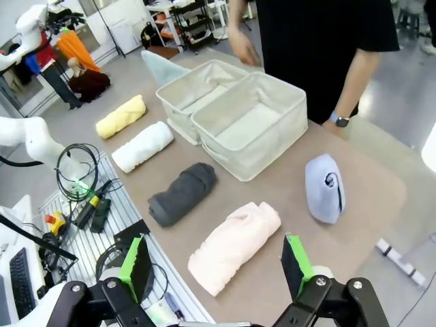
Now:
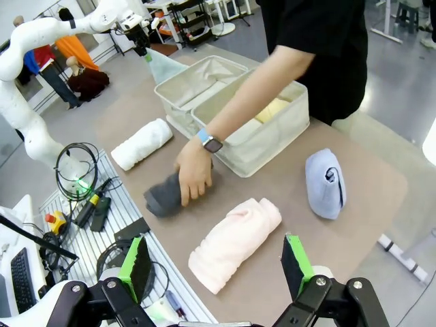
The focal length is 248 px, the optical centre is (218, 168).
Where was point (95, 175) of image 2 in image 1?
[95, 176]
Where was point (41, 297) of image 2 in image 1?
[40, 297]
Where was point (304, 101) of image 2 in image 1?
[302, 105]
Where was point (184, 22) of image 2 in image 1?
[185, 25]
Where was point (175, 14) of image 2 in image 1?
[177, 17]
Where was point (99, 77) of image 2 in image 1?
[100, 78]
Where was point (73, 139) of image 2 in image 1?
[74, 140]
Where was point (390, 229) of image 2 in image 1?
[389, 233]
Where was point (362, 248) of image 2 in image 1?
[360, 252]
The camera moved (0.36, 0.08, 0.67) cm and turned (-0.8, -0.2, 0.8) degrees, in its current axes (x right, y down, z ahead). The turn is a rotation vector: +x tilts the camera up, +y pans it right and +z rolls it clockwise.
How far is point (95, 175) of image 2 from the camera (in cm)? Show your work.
Match in image 1: (95, 176)
Lens distortion: too large to triangulate
Estimated depth ≈ 102.5 cm
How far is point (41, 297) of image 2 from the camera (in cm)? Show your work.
Match in image 1: (40, 297)
Lens distortion: too large to triangulate
Estimated depth ≈ 67.9 cm
